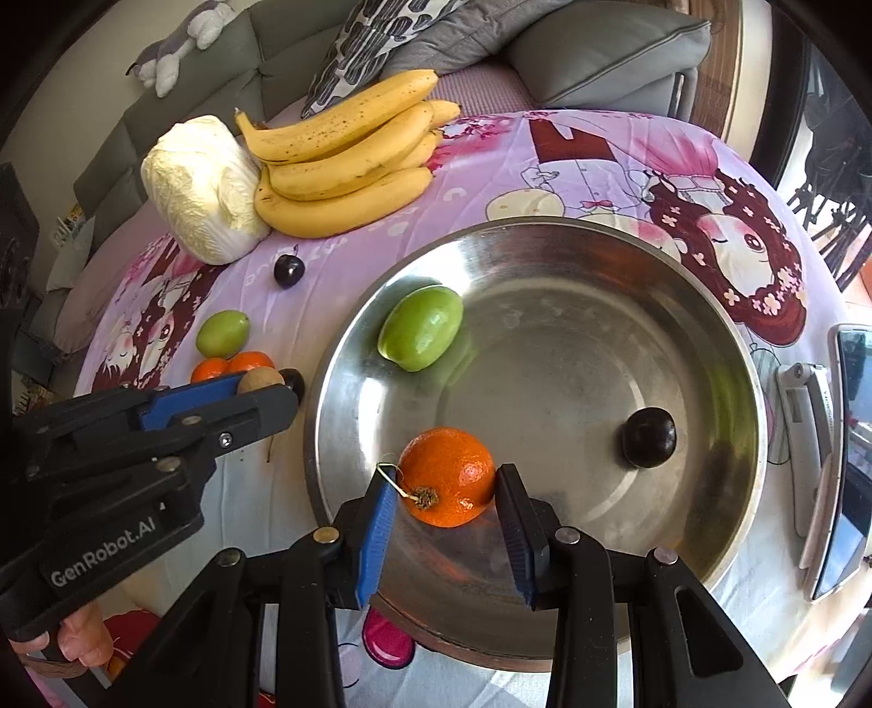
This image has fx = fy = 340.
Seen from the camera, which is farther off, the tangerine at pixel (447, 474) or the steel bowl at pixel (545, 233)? Farther: the steel bowl
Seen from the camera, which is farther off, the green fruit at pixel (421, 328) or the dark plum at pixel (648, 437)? Farther: the green fruit
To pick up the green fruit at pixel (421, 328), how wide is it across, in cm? It measures about 3.7 cm.
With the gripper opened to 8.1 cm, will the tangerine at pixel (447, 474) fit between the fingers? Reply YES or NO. YES
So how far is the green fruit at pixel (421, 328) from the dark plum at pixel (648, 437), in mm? About 126 mm, straight-line.
